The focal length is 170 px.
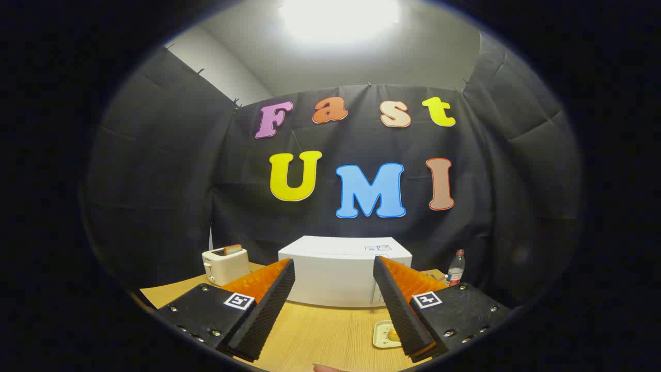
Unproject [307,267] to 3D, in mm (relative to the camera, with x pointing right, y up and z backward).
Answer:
(-80, -250, -447)

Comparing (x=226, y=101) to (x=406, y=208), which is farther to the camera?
(x=226, y=101)

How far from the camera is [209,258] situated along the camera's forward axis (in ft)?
1.571

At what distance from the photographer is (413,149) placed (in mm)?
799

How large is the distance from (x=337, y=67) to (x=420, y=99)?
147.1cm

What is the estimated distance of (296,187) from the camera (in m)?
0.876

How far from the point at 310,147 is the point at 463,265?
975mm

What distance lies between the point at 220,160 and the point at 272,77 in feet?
5.904

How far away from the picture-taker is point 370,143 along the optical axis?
2.798 ft

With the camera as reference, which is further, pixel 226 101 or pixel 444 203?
pixel 226 101

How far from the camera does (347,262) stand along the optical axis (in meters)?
0.434

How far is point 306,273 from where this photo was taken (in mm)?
447

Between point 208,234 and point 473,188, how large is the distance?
64.19 inches

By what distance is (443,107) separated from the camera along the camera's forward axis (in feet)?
2.634

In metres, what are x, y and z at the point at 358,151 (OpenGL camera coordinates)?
(0.124, 0.250, -0.856)

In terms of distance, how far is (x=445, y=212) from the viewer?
0.705 metres

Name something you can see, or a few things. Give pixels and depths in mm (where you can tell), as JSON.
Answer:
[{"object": "light wooden table", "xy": [320, 330]}, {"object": "clear plastic bottle", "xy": [456, 268]}, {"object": "white boxy microwave", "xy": [335, 274], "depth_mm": 435}, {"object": "small pale plate", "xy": [383, 335]}, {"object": "cream toaster", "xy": [224, 264], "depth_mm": 504}]

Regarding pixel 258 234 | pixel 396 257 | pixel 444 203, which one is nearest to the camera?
pixel 396 257
